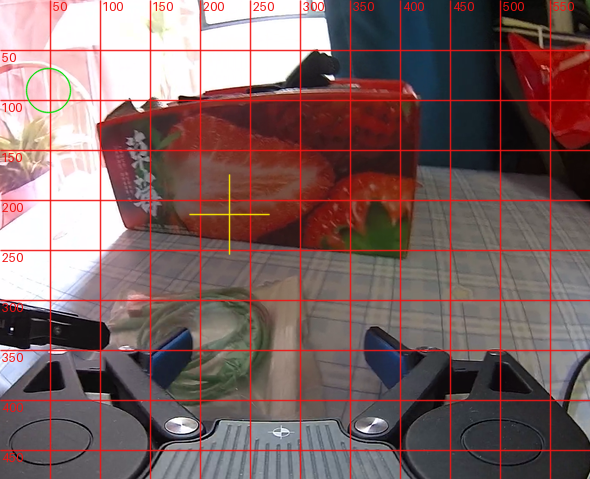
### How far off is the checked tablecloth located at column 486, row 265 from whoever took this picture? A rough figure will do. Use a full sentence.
The checked tablecloth located at column 486, row 265 is at a depth of 23 centimetres.

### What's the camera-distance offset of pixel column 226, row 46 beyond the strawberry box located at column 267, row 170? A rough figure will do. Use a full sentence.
The difference in camera distance, pixel column 226, row 46 minus the strawberry box located at column 267, row 170, is 152 centimetres.

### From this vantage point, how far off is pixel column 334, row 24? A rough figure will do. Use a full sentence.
The camera depth at pixel column 334, row 24 is 43 centimetres.

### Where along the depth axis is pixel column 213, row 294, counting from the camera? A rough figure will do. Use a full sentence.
From the lens, pixel column 213, row 294 is about 22 centimetres away.

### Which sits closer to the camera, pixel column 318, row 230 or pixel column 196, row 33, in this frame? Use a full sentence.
Depth-wise, of pixel column 318, row 230 and pixel column 196, row 33, the nearer is pixel column 318, row 230.

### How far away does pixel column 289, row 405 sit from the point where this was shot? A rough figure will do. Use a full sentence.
Looking through the camera, pixel column 289, row 405 is about 14 centimetres away.

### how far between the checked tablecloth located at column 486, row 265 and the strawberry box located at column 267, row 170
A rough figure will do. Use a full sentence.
The checked tablecloth located at column 486, row 265 and the strawberry box located at column 267, row 170 sit about 20 centimetres from each other.

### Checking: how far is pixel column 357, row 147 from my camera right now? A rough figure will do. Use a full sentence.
Measured from the camera, pixel column 357, row 147 is 22 centimetres away.

